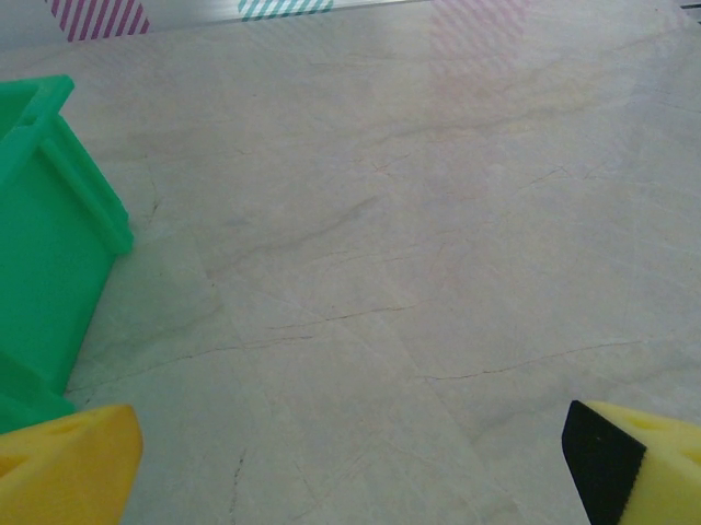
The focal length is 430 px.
Operator: Which is at less depth: the point at (428, 366) or the point at (124, 125)? Answer in a sentence.
Robot: Between the point at (124, 125) and the point at (428, 366), the nearer to the camera turns out to be the point at (428, 366).
Operator: Which one is less deep in the scene, the point at (30, 421) or the point at (647, 24)? Answer in a sentence.
Robot: Looking at the point at (30, 421) and the point at (647, 24), what sits nearer the lens is the point at (30, 421).
Operator: Which object, the point at (144, 43) or the point at (94, 218), has more distance to the camera? Answer in a sentence.
Robot: Between the point at (144, 43) and the point at (94, 218), the greater distance from the camera belongs to the point at (144, 43).
Operator: What distance separates the point at (27, 323) from the camera, in cm? Answer in a sentence.
Robot: The camera's distance to the point at (27, 323) comes out to 15.0 cm.
